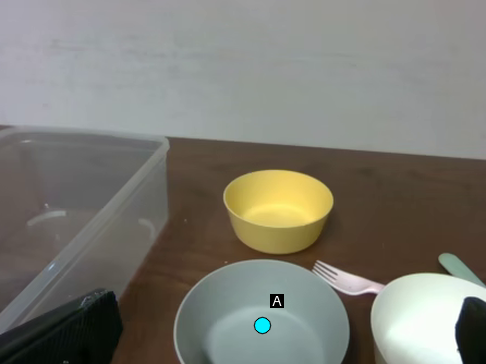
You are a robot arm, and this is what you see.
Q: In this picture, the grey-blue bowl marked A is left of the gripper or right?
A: left
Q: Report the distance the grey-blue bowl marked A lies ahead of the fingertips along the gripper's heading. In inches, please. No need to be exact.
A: 6
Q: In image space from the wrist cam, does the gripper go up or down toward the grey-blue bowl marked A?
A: down
